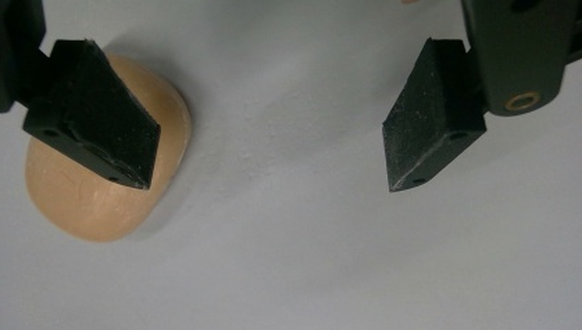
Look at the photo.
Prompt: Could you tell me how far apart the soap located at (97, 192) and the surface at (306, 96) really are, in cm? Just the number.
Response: 9.5

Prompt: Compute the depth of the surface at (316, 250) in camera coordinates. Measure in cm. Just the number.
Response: 15.2

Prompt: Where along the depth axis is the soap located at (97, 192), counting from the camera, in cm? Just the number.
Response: 12.4

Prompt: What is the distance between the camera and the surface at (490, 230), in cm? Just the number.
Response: 13.5

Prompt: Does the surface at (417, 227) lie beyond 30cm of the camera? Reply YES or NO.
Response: NO.

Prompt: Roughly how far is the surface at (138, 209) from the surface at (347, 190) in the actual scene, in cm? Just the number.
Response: 9.3

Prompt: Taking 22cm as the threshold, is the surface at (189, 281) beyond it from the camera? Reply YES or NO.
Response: NO.

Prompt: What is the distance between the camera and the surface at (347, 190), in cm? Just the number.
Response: 13.8

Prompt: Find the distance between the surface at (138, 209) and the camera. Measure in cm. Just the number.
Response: 13.1

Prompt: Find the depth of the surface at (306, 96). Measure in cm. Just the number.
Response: 12.6

